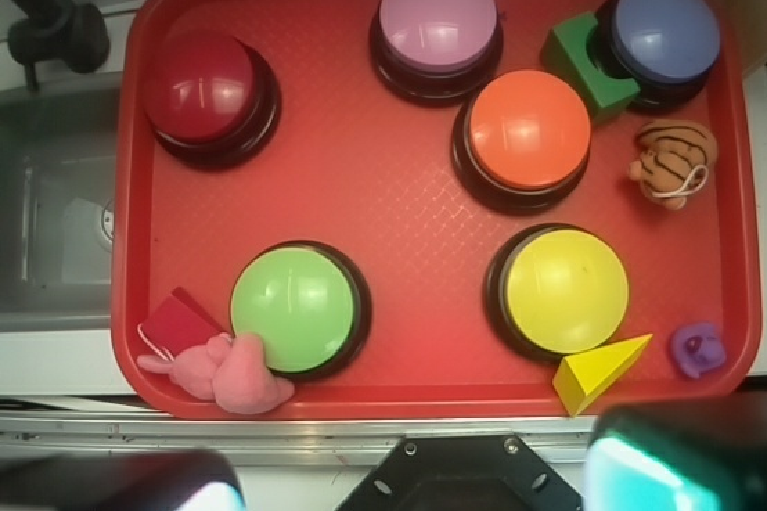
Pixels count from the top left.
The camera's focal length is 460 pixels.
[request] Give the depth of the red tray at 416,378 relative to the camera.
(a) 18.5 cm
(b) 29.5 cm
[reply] b
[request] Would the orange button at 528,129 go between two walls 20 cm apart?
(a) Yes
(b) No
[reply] a
